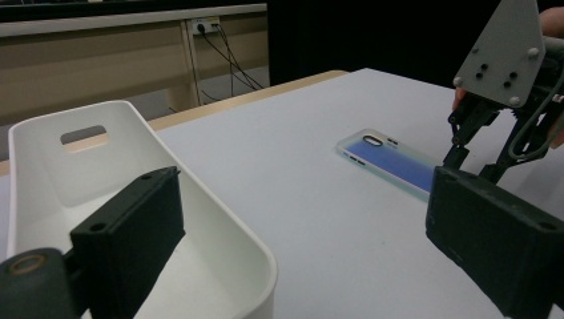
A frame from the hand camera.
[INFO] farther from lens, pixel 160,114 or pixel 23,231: pixel 160,114
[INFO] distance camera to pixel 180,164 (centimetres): 19.5
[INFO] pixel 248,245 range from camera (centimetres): 14.5
